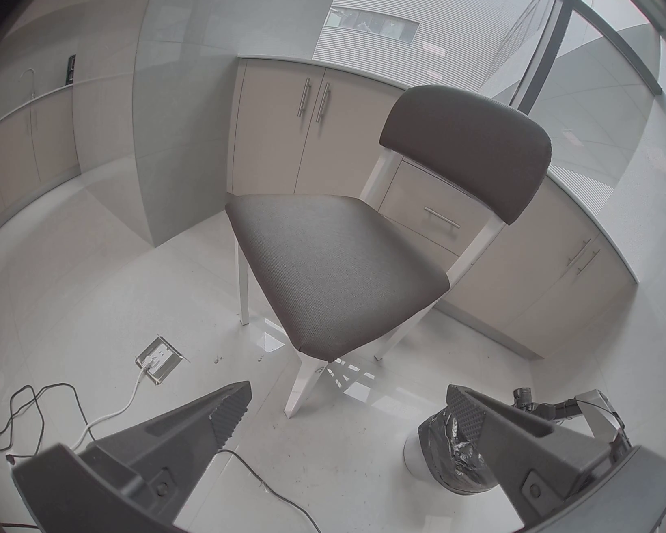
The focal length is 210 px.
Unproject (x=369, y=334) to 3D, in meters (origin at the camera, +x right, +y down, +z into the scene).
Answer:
(0.046, 0.086, 0.255)

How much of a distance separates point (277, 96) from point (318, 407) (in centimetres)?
111.8

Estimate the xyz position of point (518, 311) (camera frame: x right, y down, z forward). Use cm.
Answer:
(87.5, 19.9, 75.6)

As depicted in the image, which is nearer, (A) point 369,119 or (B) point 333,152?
(A) point 369,119

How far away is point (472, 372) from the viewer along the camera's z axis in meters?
0.76

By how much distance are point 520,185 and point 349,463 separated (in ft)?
2.52

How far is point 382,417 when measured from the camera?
554 mm

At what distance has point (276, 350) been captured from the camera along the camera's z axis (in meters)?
0.64

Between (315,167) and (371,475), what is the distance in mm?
1084

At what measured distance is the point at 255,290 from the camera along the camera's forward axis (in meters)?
0.80

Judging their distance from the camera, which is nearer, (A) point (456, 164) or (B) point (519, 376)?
(A) point (456, 164)

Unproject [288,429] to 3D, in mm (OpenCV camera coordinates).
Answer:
(-129, 441, 470)

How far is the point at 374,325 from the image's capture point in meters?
0.26

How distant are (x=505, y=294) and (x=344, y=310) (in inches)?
35.59

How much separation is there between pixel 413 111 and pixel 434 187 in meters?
0.33

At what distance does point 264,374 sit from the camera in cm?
57.1

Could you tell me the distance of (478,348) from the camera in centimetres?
88.0

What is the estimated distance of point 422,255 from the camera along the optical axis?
44.6 cm

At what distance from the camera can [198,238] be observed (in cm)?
91.7

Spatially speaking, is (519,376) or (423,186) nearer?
(423,186)

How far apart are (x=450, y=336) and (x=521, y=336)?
0.41 m

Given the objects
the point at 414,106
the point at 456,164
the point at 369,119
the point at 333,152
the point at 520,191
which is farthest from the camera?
the point at 333,152

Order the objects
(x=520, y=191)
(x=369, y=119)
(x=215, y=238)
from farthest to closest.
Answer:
1. (x=215, y=238)
2. (x=369, y=119)
3. (x=520, y=191)
